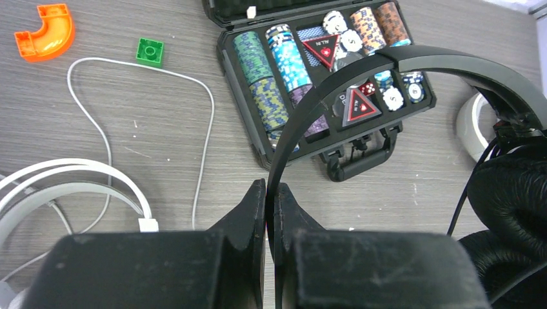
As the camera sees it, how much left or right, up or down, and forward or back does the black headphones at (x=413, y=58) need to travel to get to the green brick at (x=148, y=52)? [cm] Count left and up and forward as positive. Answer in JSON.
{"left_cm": 22.5, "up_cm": 11.3, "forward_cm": 29.5}
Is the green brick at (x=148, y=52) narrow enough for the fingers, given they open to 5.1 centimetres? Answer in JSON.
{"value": true}
